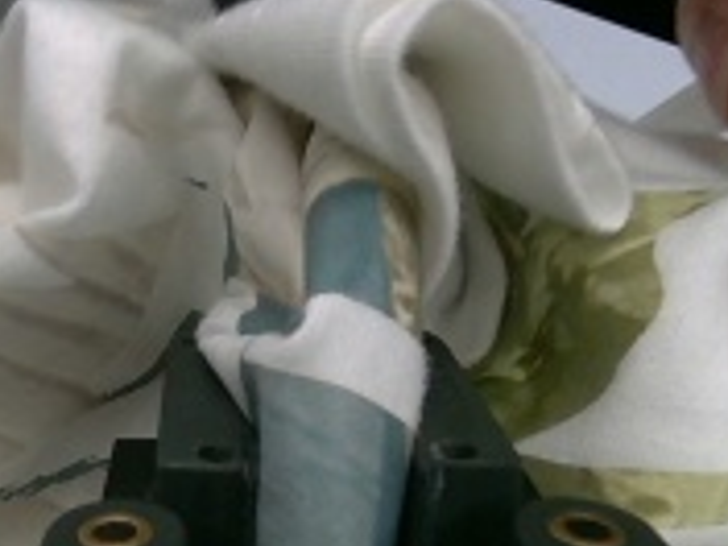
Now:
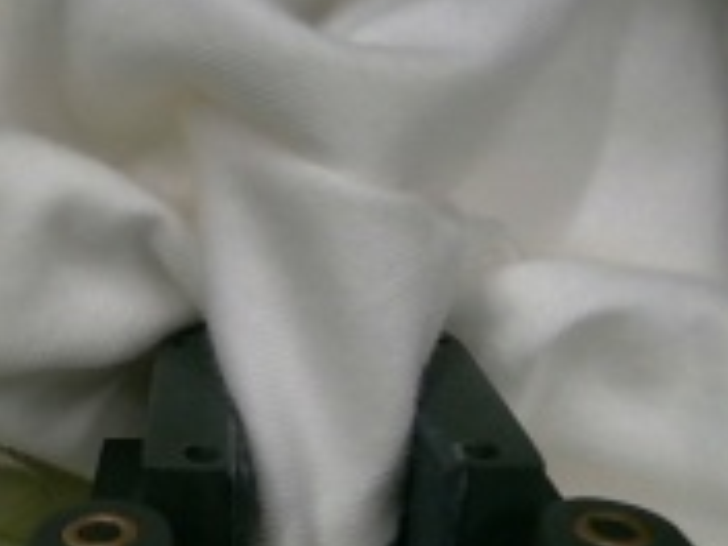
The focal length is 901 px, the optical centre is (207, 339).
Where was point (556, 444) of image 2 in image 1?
out of view
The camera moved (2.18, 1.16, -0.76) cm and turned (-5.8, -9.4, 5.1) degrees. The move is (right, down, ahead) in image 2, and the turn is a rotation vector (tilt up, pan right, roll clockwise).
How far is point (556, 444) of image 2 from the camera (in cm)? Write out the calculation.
In image 1: out of view, so can't triangulate
Depth by eye ≈ 10.3 cm
